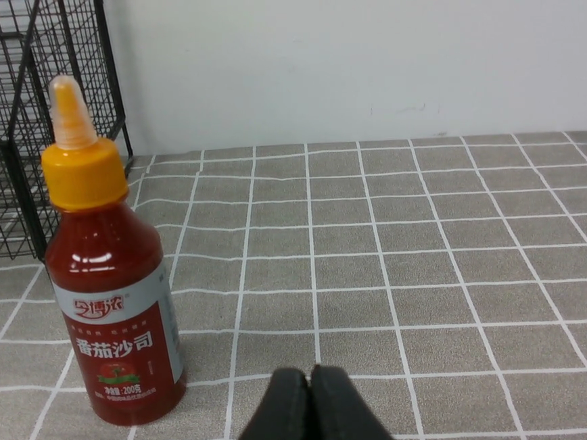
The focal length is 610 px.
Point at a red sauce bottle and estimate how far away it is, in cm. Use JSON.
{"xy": [113, 298], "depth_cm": 27.8}
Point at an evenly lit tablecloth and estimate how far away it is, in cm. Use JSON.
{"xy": [452, 270], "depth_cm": 42.4}
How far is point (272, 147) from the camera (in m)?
0.590
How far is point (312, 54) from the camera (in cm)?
54.4
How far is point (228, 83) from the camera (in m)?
0.558
